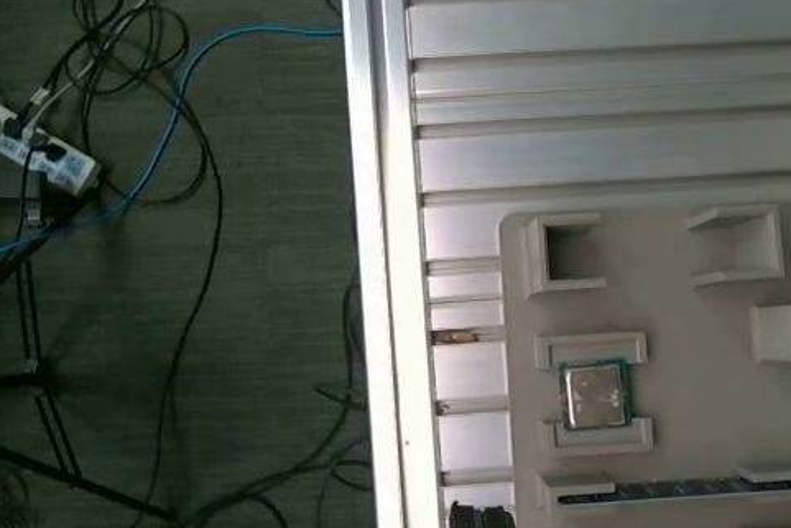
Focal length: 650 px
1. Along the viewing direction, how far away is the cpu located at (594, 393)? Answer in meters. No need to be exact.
About 0.35 meters.
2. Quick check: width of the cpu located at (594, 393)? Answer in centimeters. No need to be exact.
About 4 centimeters.
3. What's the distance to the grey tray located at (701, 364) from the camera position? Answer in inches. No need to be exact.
About 14 inches.
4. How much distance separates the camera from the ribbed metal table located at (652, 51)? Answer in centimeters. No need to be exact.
About 38 centimeters.
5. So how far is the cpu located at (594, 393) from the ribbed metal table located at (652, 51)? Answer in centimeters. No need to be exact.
About 20 centimeters.
